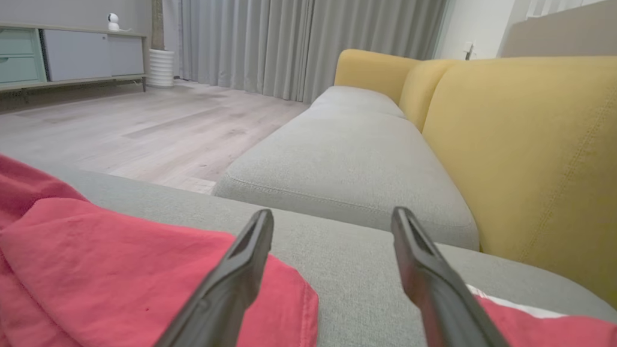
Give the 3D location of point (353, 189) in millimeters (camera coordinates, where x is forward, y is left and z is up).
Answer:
(584, -90, -31)

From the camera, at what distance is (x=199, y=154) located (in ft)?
5.291

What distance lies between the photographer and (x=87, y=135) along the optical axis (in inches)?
64.98

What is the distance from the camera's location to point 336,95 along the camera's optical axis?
1942 mm

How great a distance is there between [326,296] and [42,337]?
7.75 inches

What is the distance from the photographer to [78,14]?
2.482 m

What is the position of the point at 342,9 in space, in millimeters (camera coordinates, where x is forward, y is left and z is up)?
(3341, -380, 1810)

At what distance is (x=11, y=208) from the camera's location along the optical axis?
24.8cm

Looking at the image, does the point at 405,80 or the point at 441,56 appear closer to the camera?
the point at 405,80

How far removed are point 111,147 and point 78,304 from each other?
159.9cm

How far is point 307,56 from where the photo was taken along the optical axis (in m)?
3.578

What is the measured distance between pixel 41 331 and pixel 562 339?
14.36 inches

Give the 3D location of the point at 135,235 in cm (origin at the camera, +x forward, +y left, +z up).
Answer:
(23.8, 13.7, -4.9)

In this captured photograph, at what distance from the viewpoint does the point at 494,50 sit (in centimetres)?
157.3

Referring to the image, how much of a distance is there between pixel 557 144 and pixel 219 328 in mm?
593

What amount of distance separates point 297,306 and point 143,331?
0.340ft

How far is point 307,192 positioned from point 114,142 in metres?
1.458

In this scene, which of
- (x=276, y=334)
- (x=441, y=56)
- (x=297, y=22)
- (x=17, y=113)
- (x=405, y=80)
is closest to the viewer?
(x=276, y=334)

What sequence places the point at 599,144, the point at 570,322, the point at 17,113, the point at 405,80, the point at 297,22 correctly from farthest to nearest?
the point at 297,22 > the point at 405,80 > the point at 17,113 > the point at 599,144 > the point at 570,322

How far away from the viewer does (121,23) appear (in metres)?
2.914

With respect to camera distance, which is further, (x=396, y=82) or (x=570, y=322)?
(x=396, y=82)

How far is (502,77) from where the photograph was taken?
0.744m

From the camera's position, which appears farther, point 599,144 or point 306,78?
point 306,78
